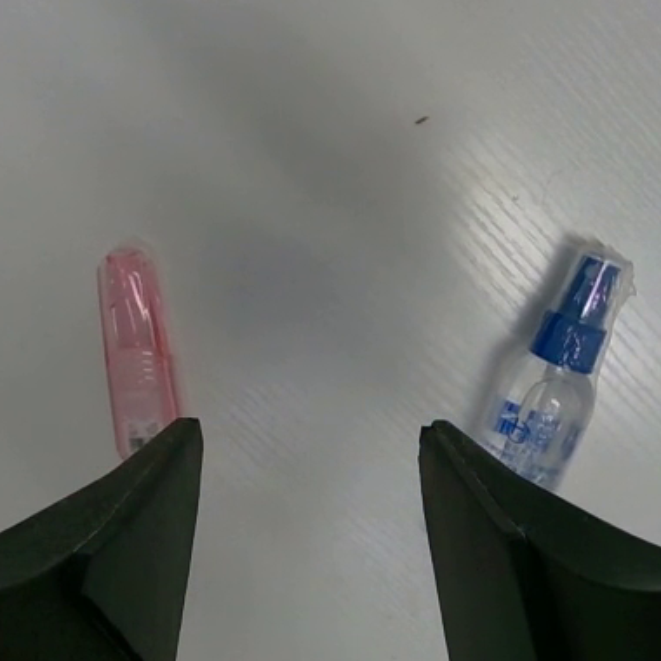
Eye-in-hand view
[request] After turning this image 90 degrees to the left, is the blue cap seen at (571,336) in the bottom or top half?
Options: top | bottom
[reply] top
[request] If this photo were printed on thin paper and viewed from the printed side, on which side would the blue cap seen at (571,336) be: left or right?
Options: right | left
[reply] right
